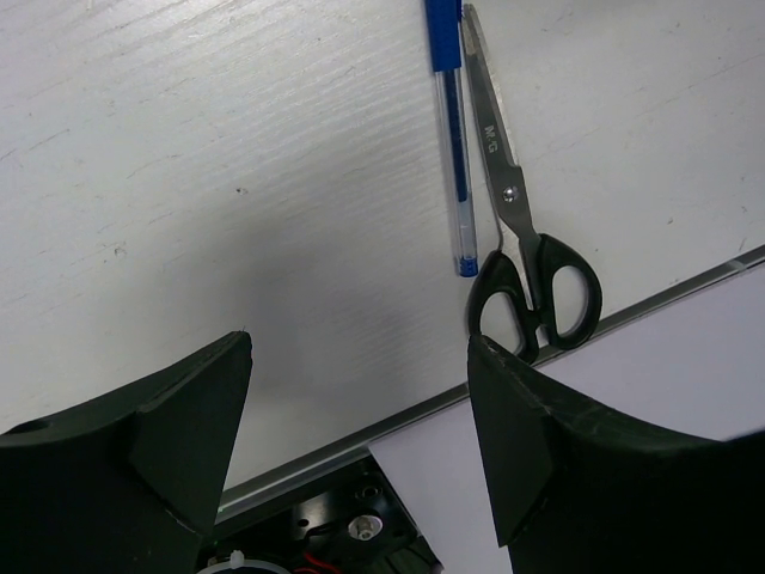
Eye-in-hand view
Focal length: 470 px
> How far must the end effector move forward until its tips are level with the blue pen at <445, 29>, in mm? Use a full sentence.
The approach-axis offset between the TCP and the blue pen at <445, 29> is 90 millimeters.
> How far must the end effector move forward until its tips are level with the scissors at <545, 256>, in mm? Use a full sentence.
The approach-axis offset between the TCP and the scissors at <545, 256> is 62 millimeters.
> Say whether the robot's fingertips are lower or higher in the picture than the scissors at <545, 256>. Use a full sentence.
The robot's fingertips are lower in the picture.
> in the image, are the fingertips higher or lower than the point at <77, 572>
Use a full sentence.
In the image, the fingertips appear higher than the point at <77, 572>.
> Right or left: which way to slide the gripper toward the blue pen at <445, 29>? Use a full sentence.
To bring the tool in line with the blue pen at <445, 29>, nudge it right.
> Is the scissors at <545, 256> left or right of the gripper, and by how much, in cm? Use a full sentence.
Compared with the fingertips, the scissors at <545, 256> sits off to the side by 8.1 centimeters to the right.
